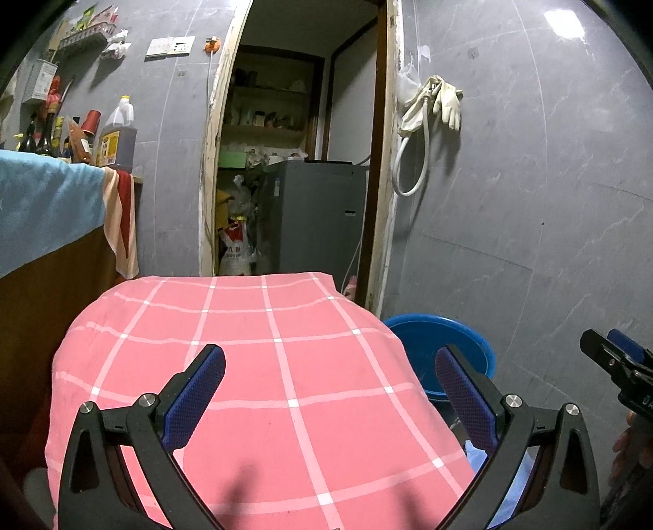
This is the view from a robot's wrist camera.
Q: Estimate depth: the pink checked cloth at pixel <261, 366>.
A: 0.254m
Q: In three-dimensional space, how far apart are pixel <302, 264> and the blue bucket at pixel <423, 346>?
A: 0.872m
Q: how far is pixel <304, 327> from the pink checked cloth at pixel <261, 366> in real life
A: 0.103m
Q: From the camera, how far is pixel <302, 264>?
A: 1.339m
Q: Distance from pixel <316, 211> to pixel <448, 240>?
A: 0.690m
Q: In three-dimensional space, how far apart are pixel <202, 137> and pixel <398, 102>?
A: 0.800m
Q: Of pixel <202, 137> and pixel <448, 240>, which one is farther from the camera?
A: Pixel <448, 240>
